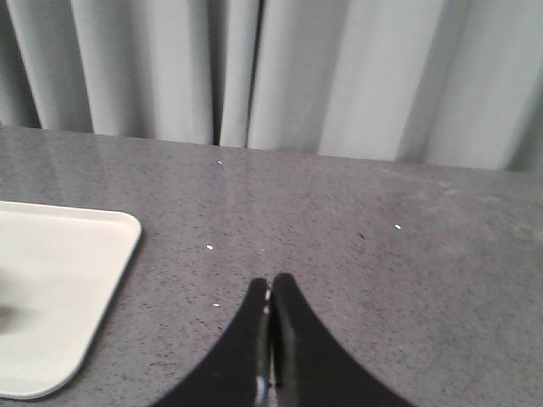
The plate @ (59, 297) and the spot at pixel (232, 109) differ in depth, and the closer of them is the plate @ (59, 297).
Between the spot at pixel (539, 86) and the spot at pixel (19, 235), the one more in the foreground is the spot at pixel (19, 235).
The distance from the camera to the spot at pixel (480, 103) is 63 cm.
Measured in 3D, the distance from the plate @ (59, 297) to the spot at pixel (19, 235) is 11 cm.
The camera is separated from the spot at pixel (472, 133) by 65 cm.
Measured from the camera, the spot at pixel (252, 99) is 63 cm away.
